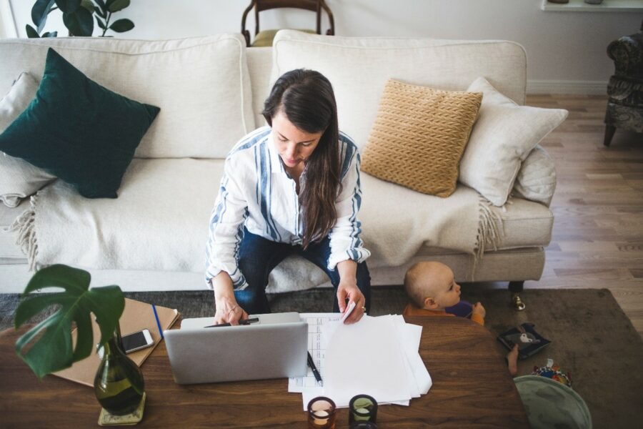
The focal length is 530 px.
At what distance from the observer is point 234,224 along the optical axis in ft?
4.56

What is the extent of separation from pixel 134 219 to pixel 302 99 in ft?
2.76

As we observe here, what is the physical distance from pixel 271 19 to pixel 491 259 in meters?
2.30

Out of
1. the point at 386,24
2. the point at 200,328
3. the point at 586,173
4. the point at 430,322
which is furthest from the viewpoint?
the point at 386,24

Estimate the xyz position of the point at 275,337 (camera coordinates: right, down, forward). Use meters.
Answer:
(-0.09, 0.24, 1.01)

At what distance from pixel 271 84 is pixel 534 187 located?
104cm

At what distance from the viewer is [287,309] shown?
1.92 metres

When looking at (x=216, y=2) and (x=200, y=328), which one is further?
(x=216, y=2)

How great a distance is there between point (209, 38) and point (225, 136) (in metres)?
0.37

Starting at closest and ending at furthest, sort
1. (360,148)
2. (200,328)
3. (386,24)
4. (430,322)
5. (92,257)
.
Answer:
1. (200,328)
2. (430,322)
3. (92,257)
4. (360,148)
5. (386,24)

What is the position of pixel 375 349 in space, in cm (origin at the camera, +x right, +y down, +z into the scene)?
(12, 30, 117)

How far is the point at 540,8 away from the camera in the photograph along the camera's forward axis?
351 centimetres

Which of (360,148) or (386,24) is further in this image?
(386,24)

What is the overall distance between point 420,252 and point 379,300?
30 centimetres

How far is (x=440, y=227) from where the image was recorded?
1.74m

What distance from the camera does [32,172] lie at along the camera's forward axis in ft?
5.62

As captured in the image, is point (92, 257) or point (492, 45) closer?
point (92, 257)

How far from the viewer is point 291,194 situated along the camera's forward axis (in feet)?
4.65

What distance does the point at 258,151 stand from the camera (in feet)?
4.50

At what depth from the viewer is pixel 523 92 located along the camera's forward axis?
2.04m

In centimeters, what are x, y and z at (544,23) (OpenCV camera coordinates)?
(151, -130, 357)

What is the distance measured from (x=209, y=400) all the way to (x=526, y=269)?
126 cm

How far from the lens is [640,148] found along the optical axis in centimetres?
312
